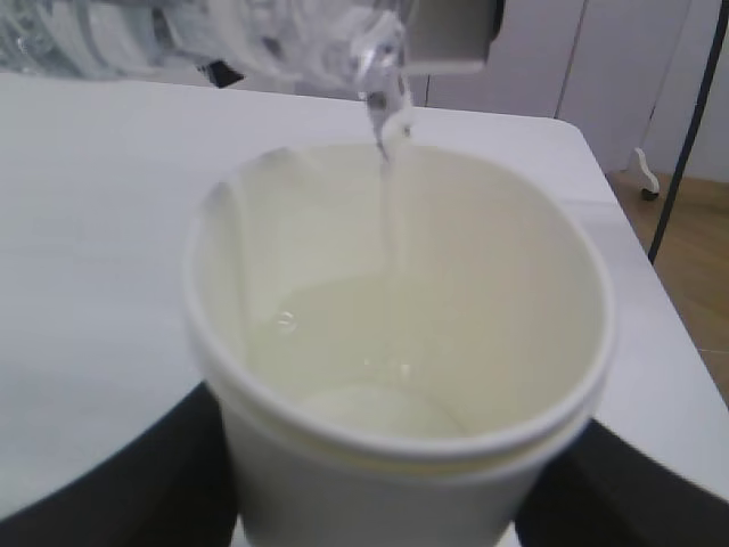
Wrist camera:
The surface at (609, 127) further away than the surface at (335, 106)?
Answer: Yes.
The surface at (623, 143) from the surface at (609, 127), distance? (Unit: meters) Round it.
Answer: The surface at (609, 127) lies at a distance from the surface at (623, 143) of about 0.1 meters.
How long would a straight line from the surface at (612, 26) to the surface at (640, 210) be? (Unit: meters) Round it.
Answer: The surface at (612, 26) and the surface at (640, 210) sit about 0.6 meters from each other.
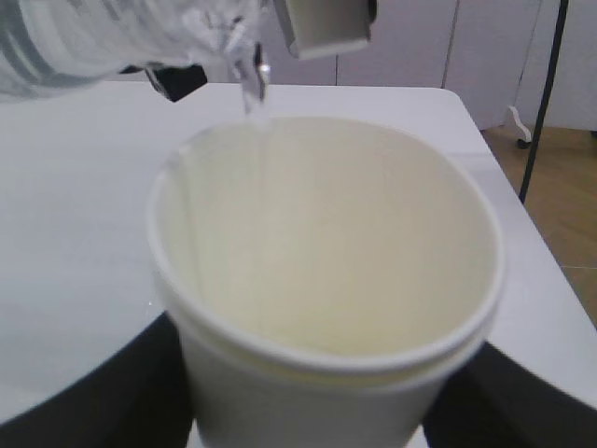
The surface at (365, 154) further away than the surface at (473, 376)?
Answer: Yes.
The surface at (565, 86) from the surface at (495, 167), distance? (Unit: meters) Round it.
Answer: The surface at (495, 167) lies at a distance from the surface at (565, 86) of about 2.0 meters.
How long would a straight line from the surface at (514, 320) to the surface at (473, 376) be? (Unit: meters) Round it.
Answer: The surface at (514, 320) and the surface at (473, 376) sit about 0.2 meters from each other.
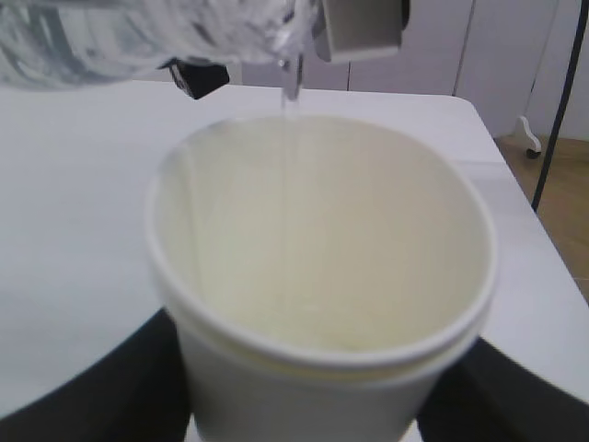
The surface at (534, 91) further away than the surface at (363, 270)?
Answer: Yes.
The surface at (117, 132) from the surface at (363, 270), distance? (Unit: meters) Round it.
Answer: The surface at (363, 270) lies at a distance from the surface at (117, 132) of about 0.4 meters.
How long would a straight line from the surface at (438, 123) to the surface at (294, 234) be? (Unit: meters) Round it.
Answer: The surface at (438, 123) and the surface at (294, 234) sit about 0.4 meters from each other.
